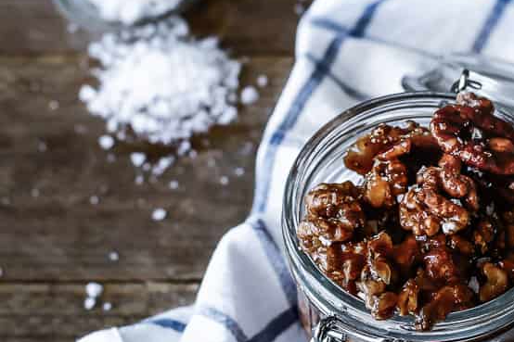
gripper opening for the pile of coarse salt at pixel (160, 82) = 6.6 centimeters
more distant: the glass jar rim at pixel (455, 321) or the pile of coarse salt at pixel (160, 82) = the pile of coarse salt
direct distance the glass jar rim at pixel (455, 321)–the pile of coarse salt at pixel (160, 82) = 23.7 centimeters
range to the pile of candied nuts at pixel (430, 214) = 52.9 centimeters
